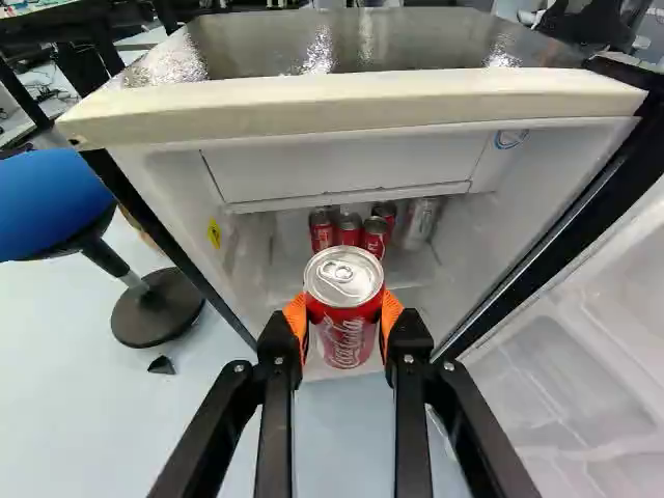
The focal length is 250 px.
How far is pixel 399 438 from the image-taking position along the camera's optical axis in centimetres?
9.2

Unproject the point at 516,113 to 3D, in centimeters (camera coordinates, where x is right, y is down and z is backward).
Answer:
(12.9, -10.8, -18.1)

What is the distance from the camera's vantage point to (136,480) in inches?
23.86

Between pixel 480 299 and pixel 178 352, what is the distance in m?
0.899

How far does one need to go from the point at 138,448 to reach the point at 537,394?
0.932 meters

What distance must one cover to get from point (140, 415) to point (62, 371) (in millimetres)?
346

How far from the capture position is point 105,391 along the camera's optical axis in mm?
739

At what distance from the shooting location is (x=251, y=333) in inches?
17.25

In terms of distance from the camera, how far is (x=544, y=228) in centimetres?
29.7

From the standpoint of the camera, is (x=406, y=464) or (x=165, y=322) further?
(x=165, y=322)

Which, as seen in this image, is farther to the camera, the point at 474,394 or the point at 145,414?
the point at 145,414

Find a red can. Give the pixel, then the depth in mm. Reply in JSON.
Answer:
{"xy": [344, 296], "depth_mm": 155}

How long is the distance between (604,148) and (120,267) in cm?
100.1

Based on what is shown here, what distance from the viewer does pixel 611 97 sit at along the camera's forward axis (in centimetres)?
18.0

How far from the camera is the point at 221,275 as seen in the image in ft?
1.038

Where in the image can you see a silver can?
[420, 222]

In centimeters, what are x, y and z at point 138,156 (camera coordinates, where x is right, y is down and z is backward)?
(-15.0, -7.6, -18.0)

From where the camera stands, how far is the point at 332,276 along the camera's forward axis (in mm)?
165

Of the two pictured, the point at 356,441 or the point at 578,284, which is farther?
the point at 356,441
